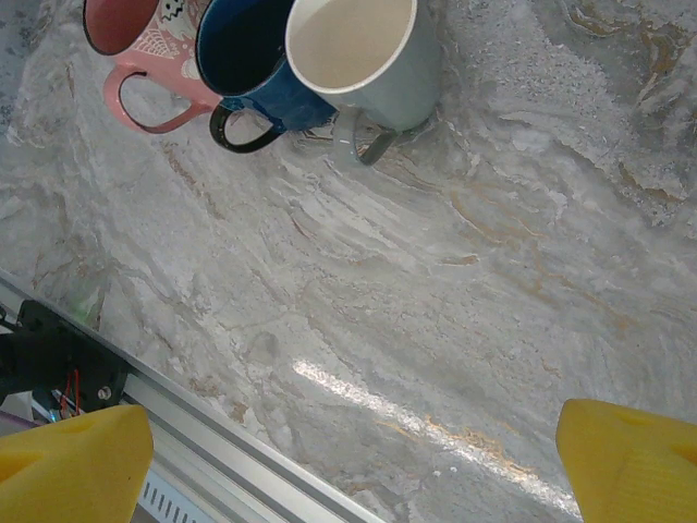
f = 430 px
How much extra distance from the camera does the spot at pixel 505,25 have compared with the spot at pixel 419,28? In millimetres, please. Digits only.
73
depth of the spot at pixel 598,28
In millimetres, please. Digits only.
270
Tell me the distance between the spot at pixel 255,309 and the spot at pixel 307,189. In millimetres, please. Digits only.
114
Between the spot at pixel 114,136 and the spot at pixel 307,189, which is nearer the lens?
spot at pixel 307,189
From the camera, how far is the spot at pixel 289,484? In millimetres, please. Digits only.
346
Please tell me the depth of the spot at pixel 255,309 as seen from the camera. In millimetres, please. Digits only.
372
